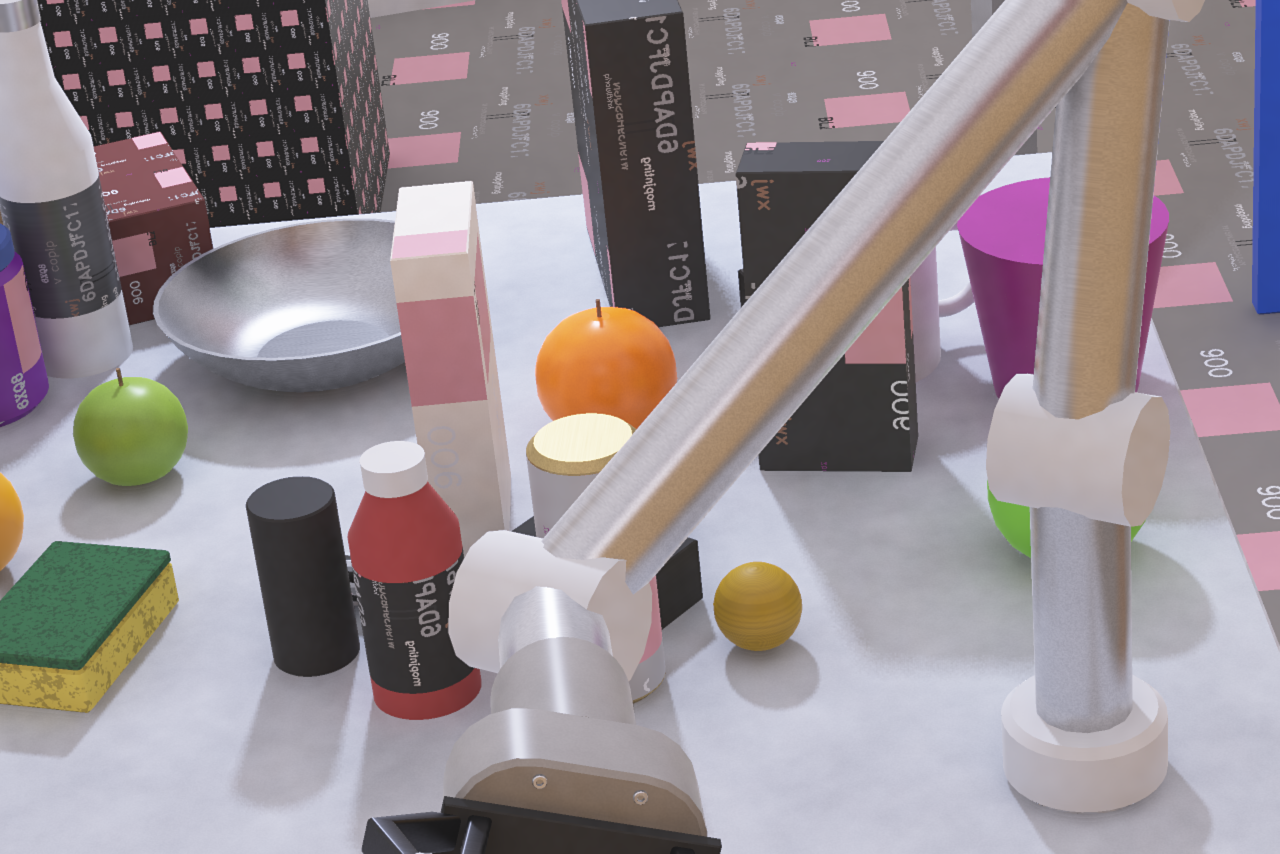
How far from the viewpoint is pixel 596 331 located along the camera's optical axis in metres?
1.525

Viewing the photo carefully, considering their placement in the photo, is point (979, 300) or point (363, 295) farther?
point (363, 295)

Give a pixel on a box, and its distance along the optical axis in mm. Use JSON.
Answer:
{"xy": [451, 354], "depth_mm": 1403}

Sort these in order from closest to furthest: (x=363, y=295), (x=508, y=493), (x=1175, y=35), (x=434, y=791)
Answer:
(x=434, y=791) → (x=508, y=493) → (x=363, y=295) → (x=1175, y=35)

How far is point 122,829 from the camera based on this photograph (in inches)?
50.53

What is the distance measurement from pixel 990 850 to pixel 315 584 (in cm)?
35.4

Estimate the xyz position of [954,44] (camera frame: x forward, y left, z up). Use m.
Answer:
(4.484, -0.498, 0.606)

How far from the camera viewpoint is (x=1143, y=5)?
1107 mm

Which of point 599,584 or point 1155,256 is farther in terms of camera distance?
point 1155,256

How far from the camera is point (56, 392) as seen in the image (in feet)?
5.504

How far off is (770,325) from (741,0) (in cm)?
372.0

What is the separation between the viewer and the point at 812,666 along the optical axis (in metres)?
1.348

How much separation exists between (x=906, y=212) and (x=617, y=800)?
283 millimetres

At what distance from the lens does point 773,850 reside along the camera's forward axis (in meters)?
1.226

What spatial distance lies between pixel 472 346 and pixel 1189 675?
0.382 m

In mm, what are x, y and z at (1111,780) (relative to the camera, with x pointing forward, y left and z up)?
(1215, -202, -152)

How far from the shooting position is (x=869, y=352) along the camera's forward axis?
4.825 feet

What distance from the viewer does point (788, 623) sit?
134.5 centimetres
